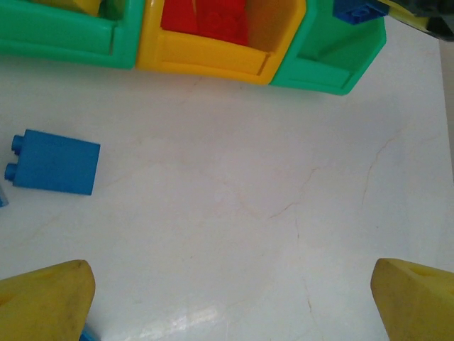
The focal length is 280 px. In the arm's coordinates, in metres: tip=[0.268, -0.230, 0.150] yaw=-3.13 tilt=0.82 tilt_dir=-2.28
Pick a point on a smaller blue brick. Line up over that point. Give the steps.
Smaller blue brick: pixel (54, 163)
Going straight down, the gripper lands at: (126, 239)
Error right in the picture: about -0.049 m
Error up in the picture: about 0.049 m
Picture right, in the arm's axes = (cos(yaw), sin(yaw)) = (cos(-3.13), sin(-3.13)) = (-1.000, -0.012)
Picture up, in the arm's axes = (-sin(yaw), cos(yaw)) = (0.012, -1.000)
Move = error right * picture right + error up * picture up = -0.049 * (-1.000, -0.012) + 0.049 * (0.012, -1.000) = (0.050, -0.048) m
Goal = tip + move = (0.268, -0.230) + (0.050, -0.048) = (0.318, -0.278) m
Distance to move = sqrt(0.050^2 + (-0.048)^2) = 0.069 m
Lined up to begin with (within 0.02 m)? 0.069 >= 0.02, so no
